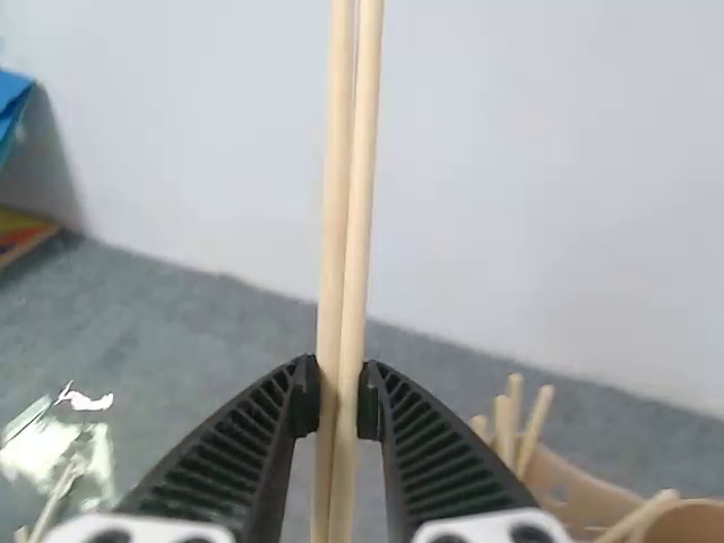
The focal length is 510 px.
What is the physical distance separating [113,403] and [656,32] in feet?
1.63

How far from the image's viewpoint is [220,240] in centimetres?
56.4

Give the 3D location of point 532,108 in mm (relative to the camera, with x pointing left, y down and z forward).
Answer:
(-119, -123, 383)

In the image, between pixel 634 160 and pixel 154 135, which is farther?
pixel 154 135

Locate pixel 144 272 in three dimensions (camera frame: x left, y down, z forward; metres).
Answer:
(0.253, 0.000, 0.566)

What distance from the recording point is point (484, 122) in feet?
1.31

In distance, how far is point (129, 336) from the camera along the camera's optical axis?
0.49 m

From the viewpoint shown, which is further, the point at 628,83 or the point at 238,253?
the point at 238,253

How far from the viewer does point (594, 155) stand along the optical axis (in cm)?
39.0

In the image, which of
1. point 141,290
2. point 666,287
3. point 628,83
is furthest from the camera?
point 141,290

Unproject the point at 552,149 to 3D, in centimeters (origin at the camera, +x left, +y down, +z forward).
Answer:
(-13.9, -9.5, 39.7)

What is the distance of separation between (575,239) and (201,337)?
357mm

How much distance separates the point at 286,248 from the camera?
54.1 cm

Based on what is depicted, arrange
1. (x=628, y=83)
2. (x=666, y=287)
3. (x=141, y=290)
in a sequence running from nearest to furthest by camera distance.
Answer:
(x=628, y=83), (x=666, y=287), (x=141, y=290)

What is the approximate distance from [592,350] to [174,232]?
461 millimetres

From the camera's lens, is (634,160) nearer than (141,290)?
Yes

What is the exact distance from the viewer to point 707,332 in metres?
0.45

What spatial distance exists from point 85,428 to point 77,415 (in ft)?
0.05

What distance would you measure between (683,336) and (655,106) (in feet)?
0.71

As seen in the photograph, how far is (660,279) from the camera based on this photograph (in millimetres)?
433

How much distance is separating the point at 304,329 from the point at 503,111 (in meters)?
0.28

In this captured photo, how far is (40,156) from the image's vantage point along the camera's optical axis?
1.882ft

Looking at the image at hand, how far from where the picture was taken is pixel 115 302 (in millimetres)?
530
